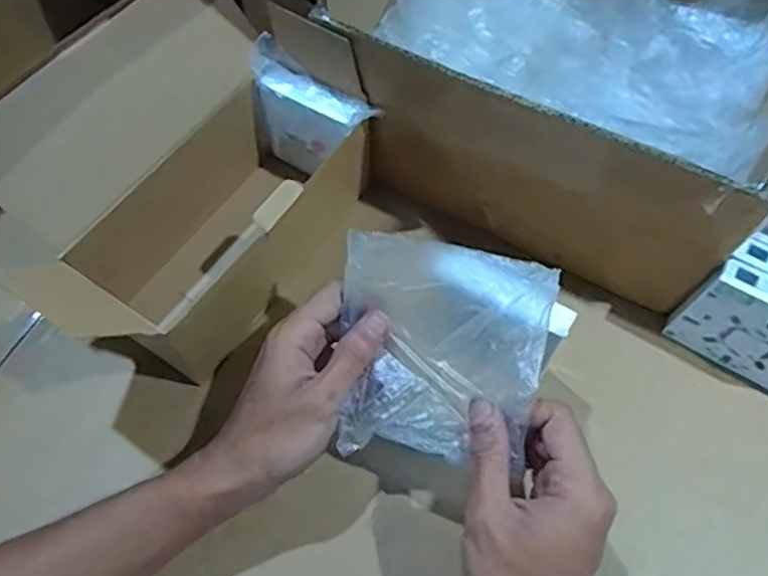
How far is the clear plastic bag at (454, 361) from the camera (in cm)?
35.1
